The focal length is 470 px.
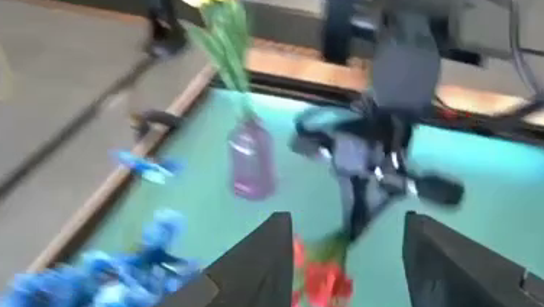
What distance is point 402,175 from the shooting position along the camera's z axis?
458 mm

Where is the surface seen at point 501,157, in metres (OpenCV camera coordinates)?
(0.378, 0.006, 0.743)

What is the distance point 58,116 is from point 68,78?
0.338 m

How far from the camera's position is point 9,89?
253.8cm

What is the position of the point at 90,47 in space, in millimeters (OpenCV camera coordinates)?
(-1074, -633, 2865)

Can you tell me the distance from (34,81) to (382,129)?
101.60 inches

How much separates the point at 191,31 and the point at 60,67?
2.396 m

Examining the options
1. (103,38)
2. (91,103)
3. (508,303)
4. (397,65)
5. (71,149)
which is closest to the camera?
(508,303)

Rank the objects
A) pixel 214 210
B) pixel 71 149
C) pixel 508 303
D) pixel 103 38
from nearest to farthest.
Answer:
pixel 508 303, pixel 214 210, pixel 71 149, pixel 103 38

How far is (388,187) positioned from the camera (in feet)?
1.511

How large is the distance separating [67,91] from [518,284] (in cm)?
271.3

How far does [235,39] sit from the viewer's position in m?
0.605

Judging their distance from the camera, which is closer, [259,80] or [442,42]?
[442,42]

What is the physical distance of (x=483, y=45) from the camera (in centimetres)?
95.2

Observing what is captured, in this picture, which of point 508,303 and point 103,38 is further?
point 103,38

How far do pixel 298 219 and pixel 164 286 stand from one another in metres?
0.458

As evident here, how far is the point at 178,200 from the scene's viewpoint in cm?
71.0

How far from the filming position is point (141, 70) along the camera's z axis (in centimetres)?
266.8

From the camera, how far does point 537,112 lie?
0.732 m

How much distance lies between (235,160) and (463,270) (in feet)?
2.034

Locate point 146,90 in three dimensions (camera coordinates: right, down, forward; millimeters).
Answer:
(-654, -331, 2521)

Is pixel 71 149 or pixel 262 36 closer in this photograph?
pixel 71 149

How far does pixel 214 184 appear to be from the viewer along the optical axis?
73.3 centimetres
